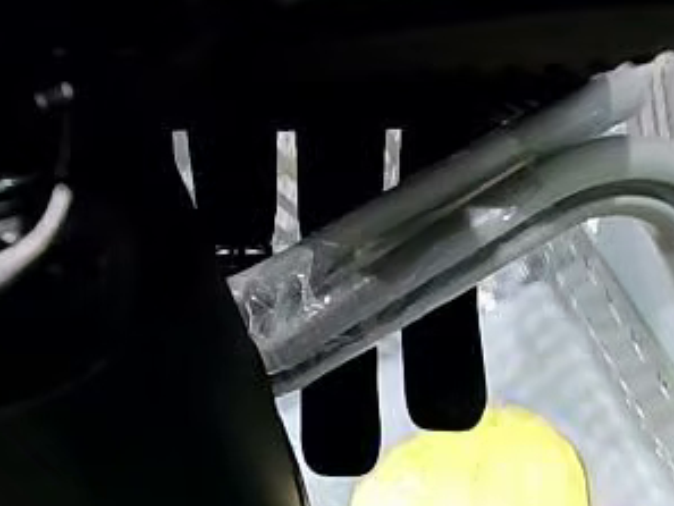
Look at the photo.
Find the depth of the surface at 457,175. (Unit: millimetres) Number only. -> 88
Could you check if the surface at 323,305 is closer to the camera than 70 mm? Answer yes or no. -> no
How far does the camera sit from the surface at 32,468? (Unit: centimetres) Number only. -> 5.8
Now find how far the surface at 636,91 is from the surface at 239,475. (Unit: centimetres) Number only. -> 6.5
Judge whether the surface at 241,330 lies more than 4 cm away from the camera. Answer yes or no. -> yes
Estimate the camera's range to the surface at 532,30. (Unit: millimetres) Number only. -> 63
